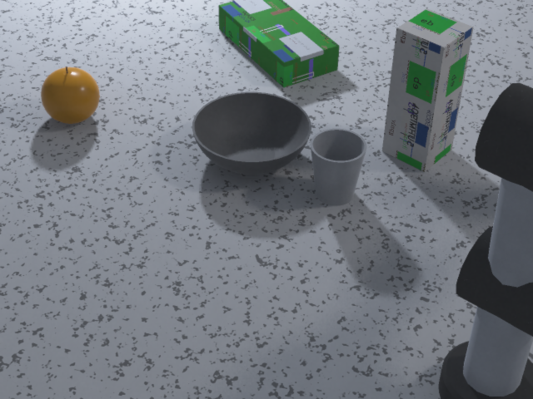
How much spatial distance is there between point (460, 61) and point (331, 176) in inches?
8.94

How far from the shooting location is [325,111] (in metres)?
1.406

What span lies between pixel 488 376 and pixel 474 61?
0.700 meters

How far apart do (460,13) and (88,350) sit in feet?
3.040

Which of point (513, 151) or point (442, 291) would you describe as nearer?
point (513, 151)

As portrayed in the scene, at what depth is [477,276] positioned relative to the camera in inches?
34.66

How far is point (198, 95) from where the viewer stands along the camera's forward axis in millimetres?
1434

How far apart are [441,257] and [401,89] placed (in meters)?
0.234

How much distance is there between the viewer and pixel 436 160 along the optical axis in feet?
4.311

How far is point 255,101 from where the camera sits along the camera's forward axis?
1352 millimetres

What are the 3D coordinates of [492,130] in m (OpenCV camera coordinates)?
(0.181, -0.056, 0.762)

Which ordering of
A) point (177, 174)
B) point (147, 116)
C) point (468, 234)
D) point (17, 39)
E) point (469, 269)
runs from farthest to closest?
point (17, 39), point (147, 116), point (177, 174), point (468, 234), point (469, 269)

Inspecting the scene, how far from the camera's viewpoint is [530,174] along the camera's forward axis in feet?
2.475

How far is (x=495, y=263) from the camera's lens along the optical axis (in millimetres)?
862

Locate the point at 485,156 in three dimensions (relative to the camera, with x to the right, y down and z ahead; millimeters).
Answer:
(179, -35, 776)

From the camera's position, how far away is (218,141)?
132.9 centimetres

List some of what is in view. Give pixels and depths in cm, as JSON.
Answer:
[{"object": "bowl", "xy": [251, 131], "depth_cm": 135.2}, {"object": "box", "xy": [425, 88], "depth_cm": 122.3}]
